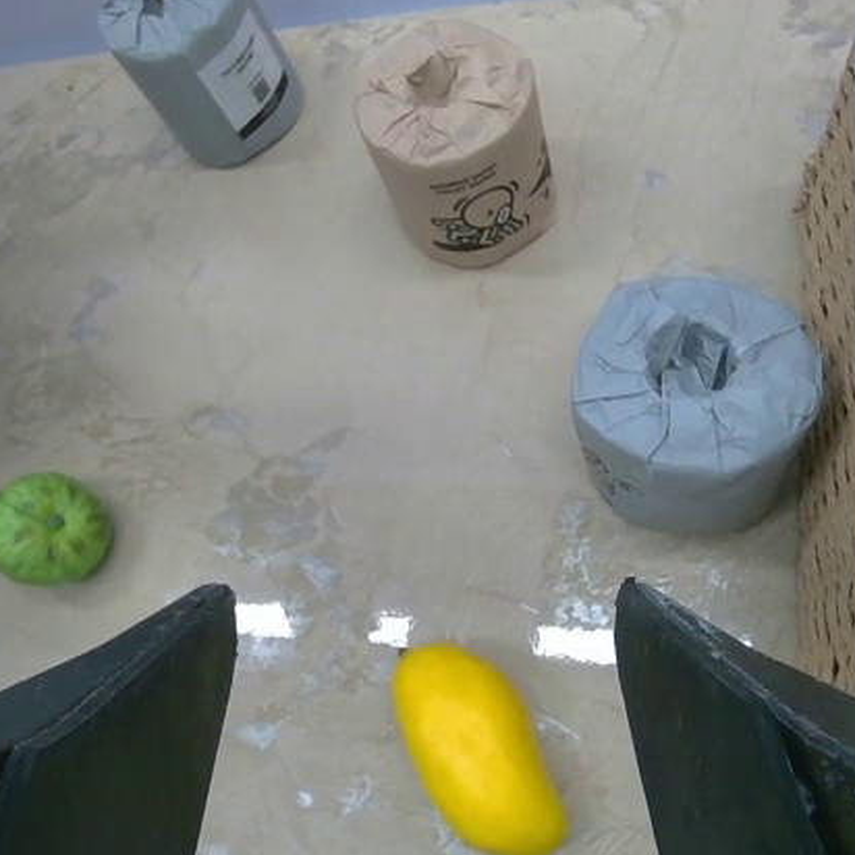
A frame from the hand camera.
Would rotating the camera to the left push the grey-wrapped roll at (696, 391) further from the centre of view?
Yes
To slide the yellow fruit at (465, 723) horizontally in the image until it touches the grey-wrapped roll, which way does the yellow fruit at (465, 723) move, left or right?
Right
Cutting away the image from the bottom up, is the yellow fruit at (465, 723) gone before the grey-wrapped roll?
Yes
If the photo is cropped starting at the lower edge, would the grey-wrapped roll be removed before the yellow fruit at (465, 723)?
No
